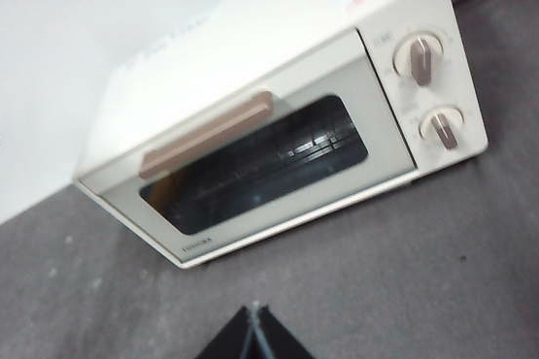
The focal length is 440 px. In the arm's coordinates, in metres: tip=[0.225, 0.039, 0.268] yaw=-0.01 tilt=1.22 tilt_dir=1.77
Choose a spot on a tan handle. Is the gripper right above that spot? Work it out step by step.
Tan handle: at (252, 112)
Spot straight below the gripper: below the picture
Gap right in the picture ≈ -0.033 m
Gap up in the picture ≈ 0.234 m
Picture right, in the arm's axes = (cos(yaw), sin(yaw)) = (cos(-0.01), sin(-0.01)) = (1.000, -0.010)
Picture up, in the arm's axes = (-sin(yaw), cos(yaw)) = (0.010, 1.000)
Move = gap right × picture right + gap up × picture up = -0.033 × (1.000, -0.010) + 0.234 × (0.010, 1.000) = (-0.031, 0.234) m
New position = tip + move = (0.225, 0.039) + (-0.031, 0.234) = (0.194, 0.273) m
Length of the move = √((-0.031)² + 0.234²) = 0.236 m
Lined up (within 0.02 m)? 0.236 ≥ 0.02, so no
